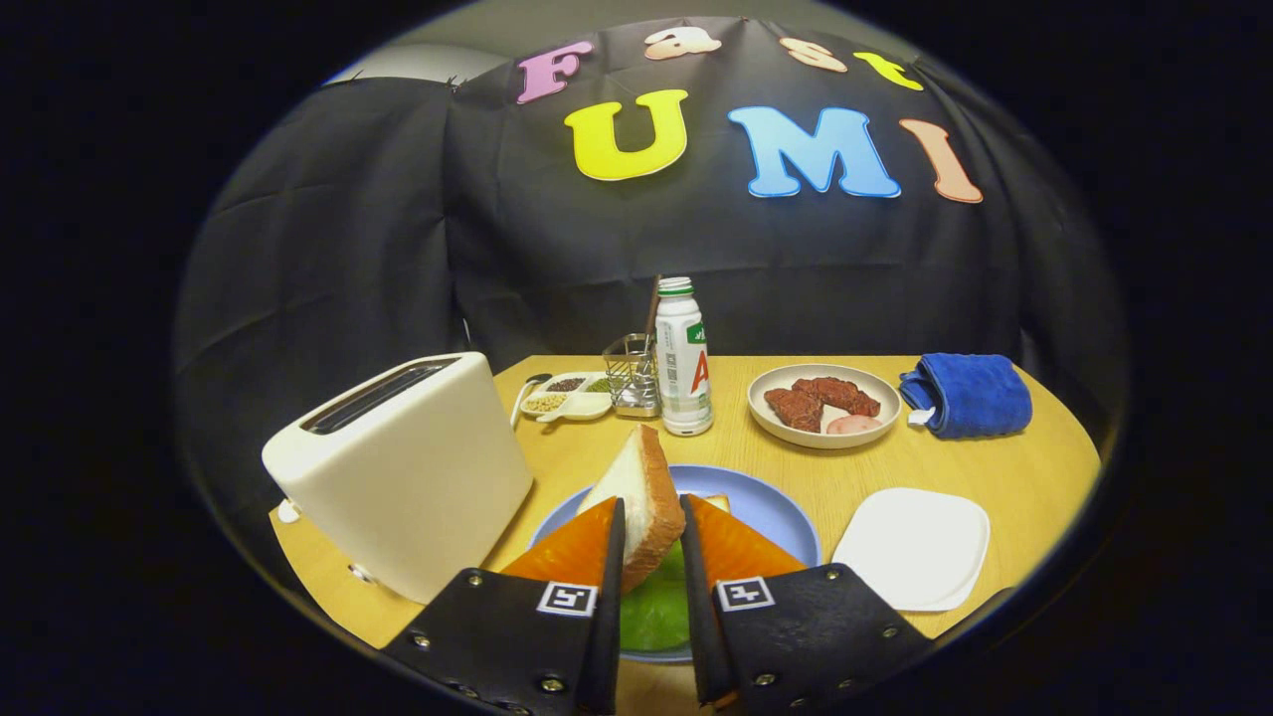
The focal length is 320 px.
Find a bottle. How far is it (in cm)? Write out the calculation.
Location: (678, 319)
Endpoints: (657, 359), (706, 354)
Size in the image = sqrt((706 - 657)**2 + (359 - 354)**2) = 49 px
Physical size ~ 5.6 cm
Distance from the camera = focal length * physical size / size in the image = 320 * 5.6 / 49 = 36.6 cm
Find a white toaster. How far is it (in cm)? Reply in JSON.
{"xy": [395, 465], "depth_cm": 14.0}
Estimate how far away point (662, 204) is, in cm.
61.4
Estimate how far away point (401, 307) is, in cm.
68.6
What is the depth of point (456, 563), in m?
0.16
